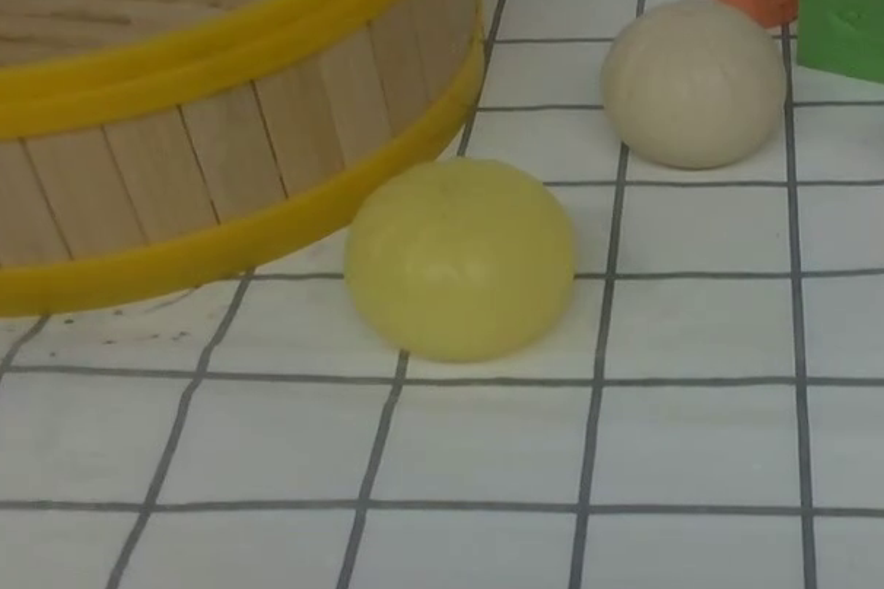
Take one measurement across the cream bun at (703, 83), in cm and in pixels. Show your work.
Actual size ≈ 5.1 cm
Edges: (601, 83), (785, 83)
Apparent size = 785 − 601 = 184 px
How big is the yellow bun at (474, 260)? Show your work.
Actual size ≈ 5.6 cm
Edges: (344, 260), (576, 260)
Apparent size = 576 − 344 = 232 px
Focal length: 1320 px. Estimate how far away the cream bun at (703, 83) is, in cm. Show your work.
Depth = focal length × actual size / apparent size = 1320 × 5.1 / 184 = 36.6 cm
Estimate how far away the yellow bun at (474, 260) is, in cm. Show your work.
Depth = focal length × actual size / apparent size = 1320 × 5.6 / 232 = 31.9 cm
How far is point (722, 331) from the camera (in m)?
0.321
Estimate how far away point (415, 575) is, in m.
0.275
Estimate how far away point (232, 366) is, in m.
0.329
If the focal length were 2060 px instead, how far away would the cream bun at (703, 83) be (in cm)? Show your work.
Depth = focal length × actual size / apparent size = 2060 × 5.1 / 184 = 57.1 cm
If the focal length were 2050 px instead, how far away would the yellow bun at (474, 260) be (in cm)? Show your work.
Depth = focal length × actual size / apparent size = 2050 × 5.6 / 232 = 49.5 cm
